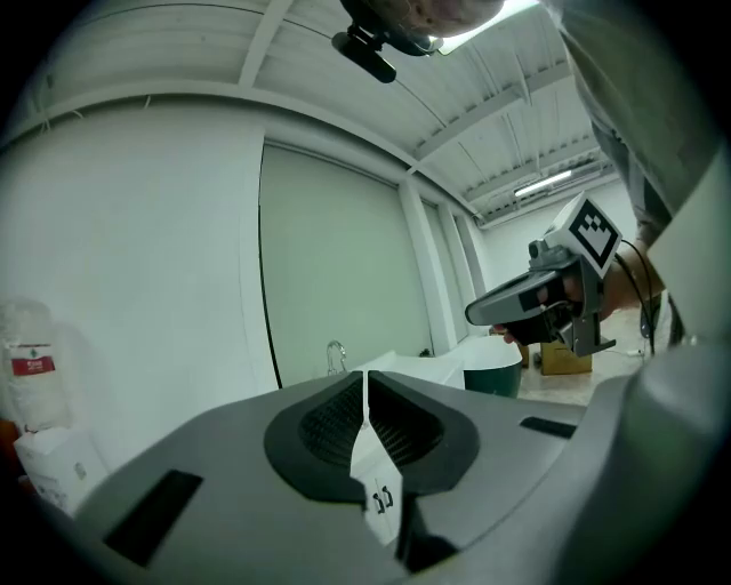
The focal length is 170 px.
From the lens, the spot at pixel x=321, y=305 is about 1.0 metres away.
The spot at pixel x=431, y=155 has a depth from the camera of 1.6 metres.
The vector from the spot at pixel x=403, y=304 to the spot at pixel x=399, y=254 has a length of 0.5 metres.
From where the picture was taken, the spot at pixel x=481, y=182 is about 2.4 metres away.
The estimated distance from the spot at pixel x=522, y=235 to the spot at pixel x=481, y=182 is 1.9 metres.
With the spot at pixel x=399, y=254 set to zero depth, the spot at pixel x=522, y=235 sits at 1.5 metres.
